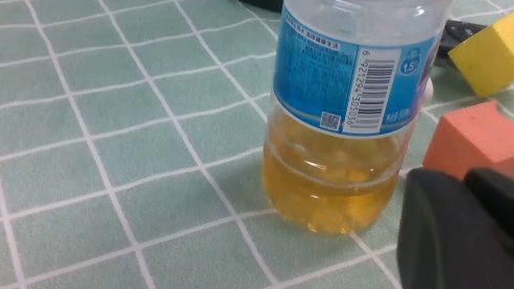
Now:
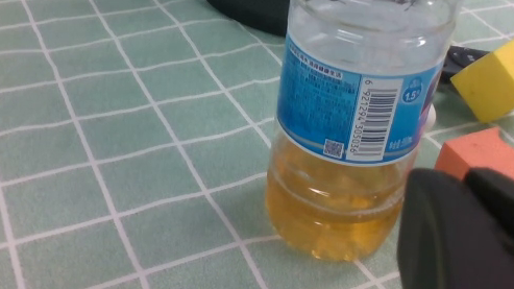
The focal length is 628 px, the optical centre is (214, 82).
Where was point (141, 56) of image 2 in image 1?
[136, 32]
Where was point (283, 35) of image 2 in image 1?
[278, 11]
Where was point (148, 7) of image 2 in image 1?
out of view
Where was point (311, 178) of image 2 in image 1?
[307, 152]
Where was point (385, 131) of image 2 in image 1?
[382, 103]
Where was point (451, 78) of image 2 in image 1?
[449, 52]
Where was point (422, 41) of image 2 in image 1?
[421, 10]
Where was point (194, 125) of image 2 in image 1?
[190, 100]
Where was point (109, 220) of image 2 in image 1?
[105, 195]
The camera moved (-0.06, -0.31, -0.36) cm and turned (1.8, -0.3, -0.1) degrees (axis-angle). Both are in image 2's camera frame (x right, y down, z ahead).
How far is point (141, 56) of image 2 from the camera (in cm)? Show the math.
In image 1: (136, 32)
Lens distortion: small
Without the rotation = (136, 32) rotated by (-1.8, 0.3, 0.1) degrees = (140, 52)
Shift in y = 52 - 56 = -4 px, too small to triangulate
Depth: about 42.4 cm
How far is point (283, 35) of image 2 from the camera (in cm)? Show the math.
In image 1: (278, 11)
Lens distortion: small
Without the rotation = (278, 11) rotated by (-1.8, 0.3, 0.1) degrees = (281, 31)
Shift in y = 31 - 35 = -4 px, too small to triangulate
Depth: about 46.0 cm
